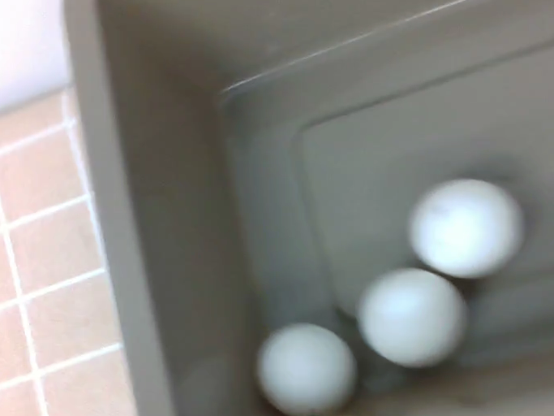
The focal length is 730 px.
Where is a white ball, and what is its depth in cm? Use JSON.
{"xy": [411, 303], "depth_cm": 29.1}
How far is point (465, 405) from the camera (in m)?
0.254
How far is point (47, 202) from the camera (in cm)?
38.7
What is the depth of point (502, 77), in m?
0.338
